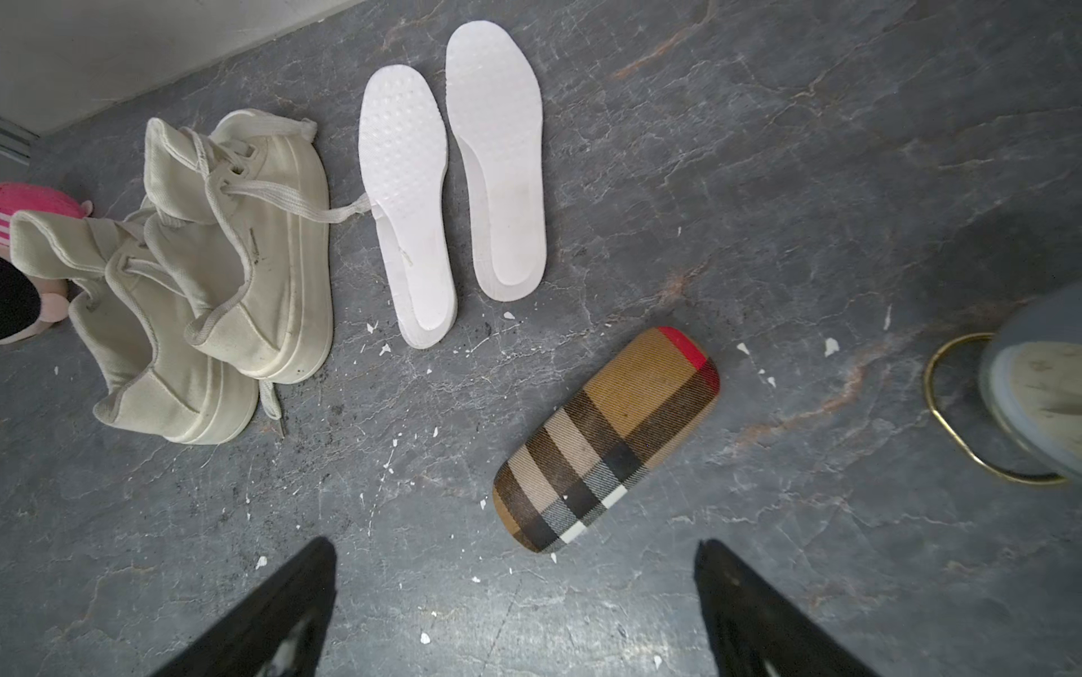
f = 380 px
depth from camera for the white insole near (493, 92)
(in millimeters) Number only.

323

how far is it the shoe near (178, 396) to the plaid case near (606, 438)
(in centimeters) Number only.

32.9

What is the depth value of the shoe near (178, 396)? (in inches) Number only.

11.7

